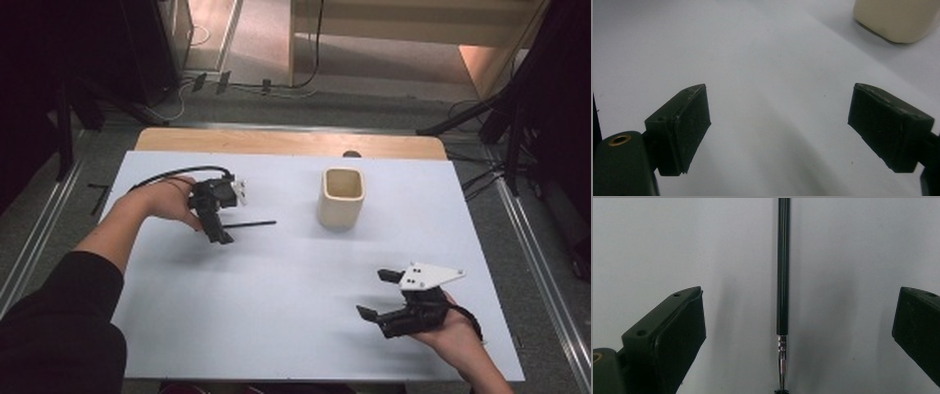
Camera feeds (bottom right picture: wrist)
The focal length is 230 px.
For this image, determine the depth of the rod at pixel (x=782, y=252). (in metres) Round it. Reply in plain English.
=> Seen from the camera, the rod at pixel (x=782, y=252) lies at a depth of 0.11 m.
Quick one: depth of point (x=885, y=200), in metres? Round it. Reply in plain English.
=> Seen from the camera, point (x=885, y=200) lies at a depth of 0.11 m.
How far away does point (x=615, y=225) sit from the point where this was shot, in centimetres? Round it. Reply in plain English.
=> The range from the camera to point (x=615, y=225) is 12 cm.
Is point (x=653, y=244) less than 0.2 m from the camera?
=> yep
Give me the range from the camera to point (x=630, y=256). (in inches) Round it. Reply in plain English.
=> Measured from the camera, point (x=630, y=256) is 5 in away.
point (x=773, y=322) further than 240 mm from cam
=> nope
